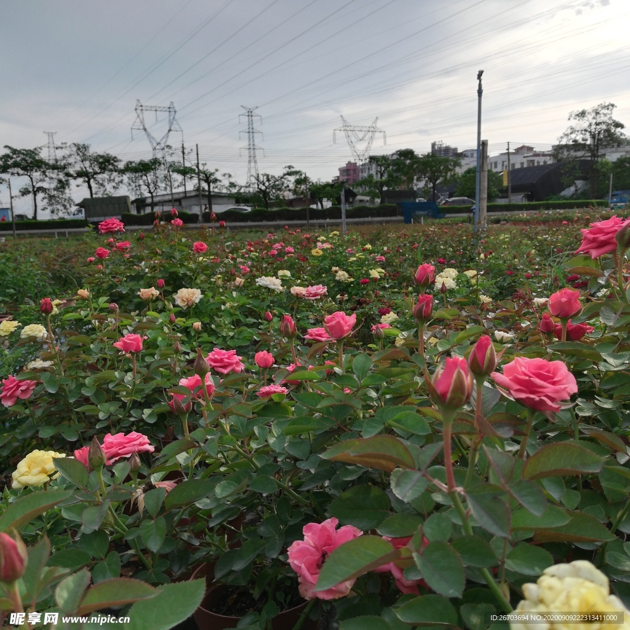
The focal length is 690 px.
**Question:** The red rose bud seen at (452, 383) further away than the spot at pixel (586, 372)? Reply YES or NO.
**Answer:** NO

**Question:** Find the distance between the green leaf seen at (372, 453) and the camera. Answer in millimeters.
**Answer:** 527 mm

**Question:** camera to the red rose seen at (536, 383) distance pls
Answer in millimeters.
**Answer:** 560 mm

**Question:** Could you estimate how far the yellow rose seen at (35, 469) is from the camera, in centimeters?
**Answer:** 84.7 cm

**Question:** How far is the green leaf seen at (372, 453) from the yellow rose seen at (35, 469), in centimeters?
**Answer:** 51.0 cm

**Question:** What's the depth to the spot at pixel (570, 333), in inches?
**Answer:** 32.0 in

